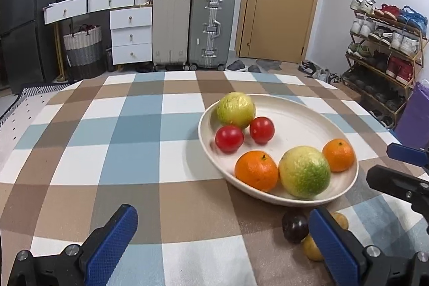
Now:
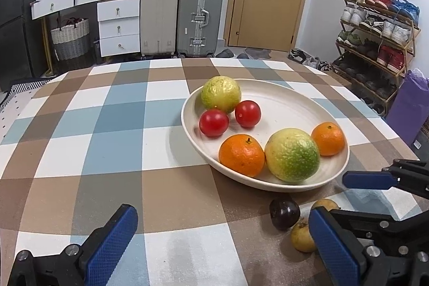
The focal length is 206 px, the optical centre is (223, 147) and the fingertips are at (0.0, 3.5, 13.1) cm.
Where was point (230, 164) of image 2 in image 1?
[245, 179]
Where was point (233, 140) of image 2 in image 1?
[248, 156]
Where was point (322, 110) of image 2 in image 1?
[333, 126]
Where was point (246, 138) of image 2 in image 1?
[261, 155]
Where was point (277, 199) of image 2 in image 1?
[289, 213]
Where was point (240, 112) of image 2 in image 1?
[254, 128]
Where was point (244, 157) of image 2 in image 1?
[259, 173]
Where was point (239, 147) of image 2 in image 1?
[255, 163]
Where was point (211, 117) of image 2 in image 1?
[227, 133]
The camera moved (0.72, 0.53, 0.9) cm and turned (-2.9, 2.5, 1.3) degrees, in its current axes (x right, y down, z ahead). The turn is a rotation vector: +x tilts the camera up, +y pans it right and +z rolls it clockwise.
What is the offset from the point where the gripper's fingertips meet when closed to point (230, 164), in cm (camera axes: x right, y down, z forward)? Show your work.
In image 1: (245, 179)
Lens distortion: small
With the camera's turn undone = (245, 179) rotated by (2.9, -2.5, -1.3) degrees = (236, 168)
Disparity in x = 236 − 230 = 6 px, too small to triangulate
Estimated depth ≈ 19.0 cm
Right of the camera = (x − centre x) × depth ÷ focal length = (230 − 223) × 19.0 ÷ 206 = 0.6 cm
Down from the camera = (y − centre y) × depth ÷ focal length = (164 − 147) × 19.0 ÷ 206 = 1.6 cm
From the fingertips = (right, down, depth) − fingertips = (0.6, 1.6, 19.0) − (0.0, 3.5, 13.1) = (0.6, -1.9, 5.9) cm
Between the fingers? no
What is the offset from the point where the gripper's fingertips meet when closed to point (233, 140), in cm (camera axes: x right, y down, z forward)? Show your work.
In image 1: (248, 156)
Lens distortion: small
With the camera's turn undone = (248, 156) rotated by (2.9, -2.5, -1.3) degrees = (239, 145)
Disparity in x = 239 − 233 = 6 px, too small to triangulate
Estimated depth ≈ 19.8 cm
Right of the camera = (x − centre x) × depth ÷ focal length = (233 − 223) × 19.8 ÷ 206 = 1.0 cm
Down from the camera = (y − centre y) × depth ÷ focal length = (140 − 147) × 19.8 ÷ 206 = -0.7 cm
From the fingertips = (right, down, depth) − fingertips = (1.0, -0.7, 19.8) − (0.0, 3.5, 13.1) = (1.0, -4.2, 6.7) cm
Between the fingers? no
